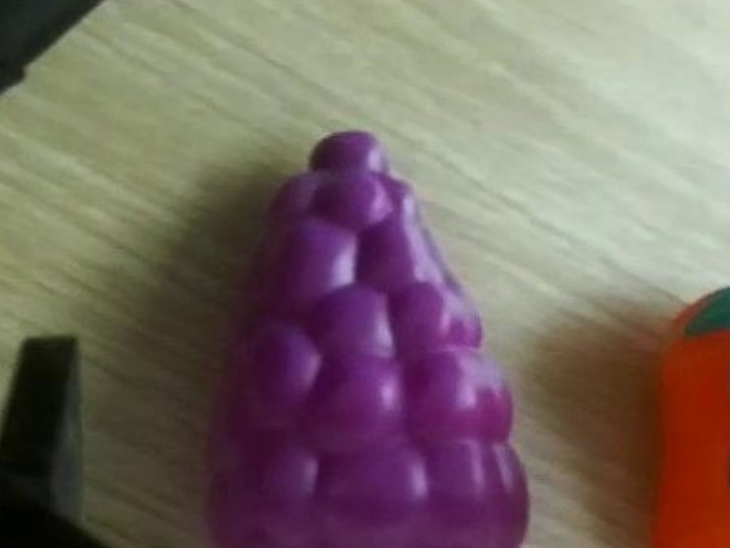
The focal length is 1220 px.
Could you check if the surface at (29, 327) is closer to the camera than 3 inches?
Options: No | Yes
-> No
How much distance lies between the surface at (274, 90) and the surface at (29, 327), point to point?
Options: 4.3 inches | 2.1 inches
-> 2.1 inches
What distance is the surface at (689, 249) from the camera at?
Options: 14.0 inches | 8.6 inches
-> 8.6 inches
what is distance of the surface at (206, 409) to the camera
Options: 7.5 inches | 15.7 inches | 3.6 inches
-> 7.5 inches
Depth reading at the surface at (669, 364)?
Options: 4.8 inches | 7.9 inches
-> 7.9 inches
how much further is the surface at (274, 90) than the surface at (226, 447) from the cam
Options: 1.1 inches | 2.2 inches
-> 1.1 inches
